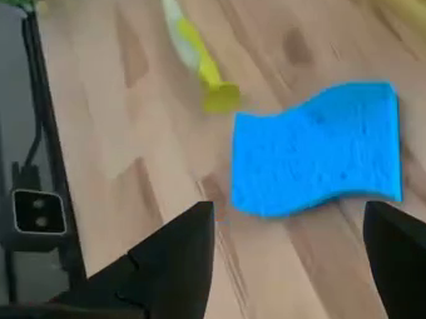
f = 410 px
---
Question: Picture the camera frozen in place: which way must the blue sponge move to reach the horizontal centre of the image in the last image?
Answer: left

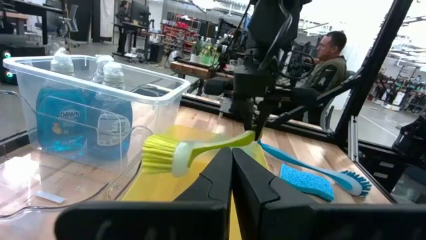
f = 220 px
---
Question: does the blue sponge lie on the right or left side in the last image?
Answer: right

